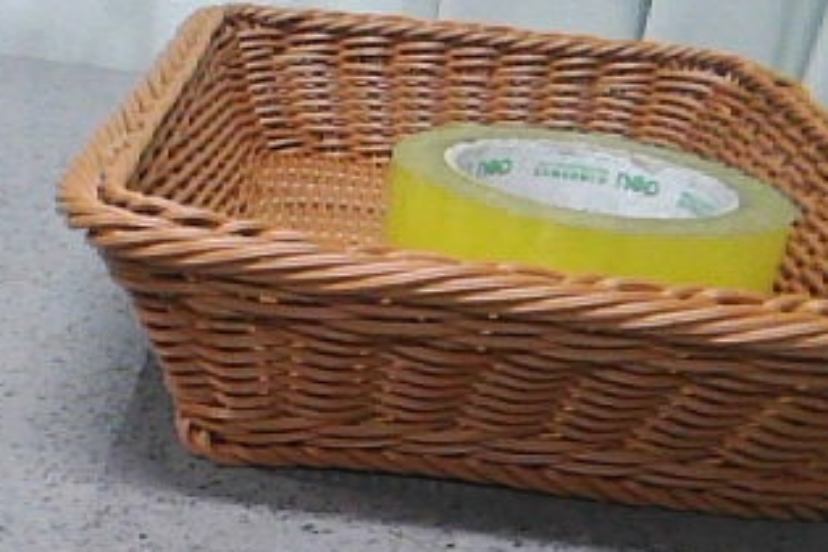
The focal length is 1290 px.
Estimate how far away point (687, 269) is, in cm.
31.8
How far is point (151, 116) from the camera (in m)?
0.364
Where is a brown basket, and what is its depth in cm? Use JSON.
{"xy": [314, 345], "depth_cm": 28.4}
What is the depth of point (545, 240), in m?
0.317
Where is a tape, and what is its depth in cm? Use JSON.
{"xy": [624, 232], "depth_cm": 31.4}
